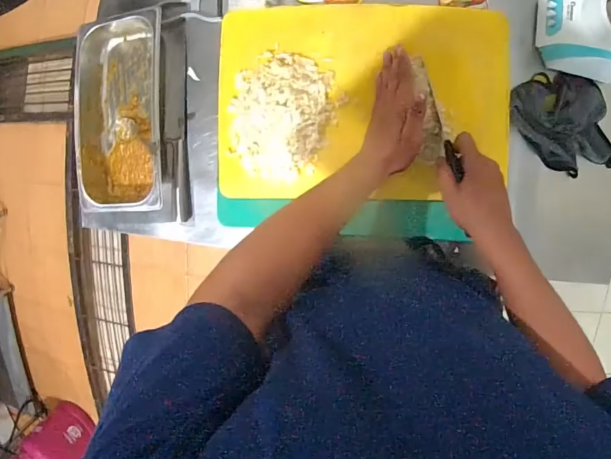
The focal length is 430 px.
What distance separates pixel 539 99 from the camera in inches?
21.44

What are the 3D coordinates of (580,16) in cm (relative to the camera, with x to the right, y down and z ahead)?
(35.4, -29.0, 42.9)

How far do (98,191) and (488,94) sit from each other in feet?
2.16

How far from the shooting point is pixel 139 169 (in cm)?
69.5

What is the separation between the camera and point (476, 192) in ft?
1.63

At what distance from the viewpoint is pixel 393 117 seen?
0.53 m

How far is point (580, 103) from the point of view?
535 mm

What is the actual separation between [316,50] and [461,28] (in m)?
0.22

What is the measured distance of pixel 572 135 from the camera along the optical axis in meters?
0.54

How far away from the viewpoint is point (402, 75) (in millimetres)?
536

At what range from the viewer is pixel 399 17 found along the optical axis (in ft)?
1.84

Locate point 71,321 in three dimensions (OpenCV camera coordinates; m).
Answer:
(-1.144, 0.428, 1.794)

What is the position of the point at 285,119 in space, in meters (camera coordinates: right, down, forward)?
(-0.032, -0.158, 0.602)

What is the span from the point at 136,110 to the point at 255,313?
48.7 cm

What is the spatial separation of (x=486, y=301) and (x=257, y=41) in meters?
0.49

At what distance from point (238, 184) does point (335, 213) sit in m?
0.24

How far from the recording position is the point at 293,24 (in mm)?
593

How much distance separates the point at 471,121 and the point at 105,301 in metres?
1.71
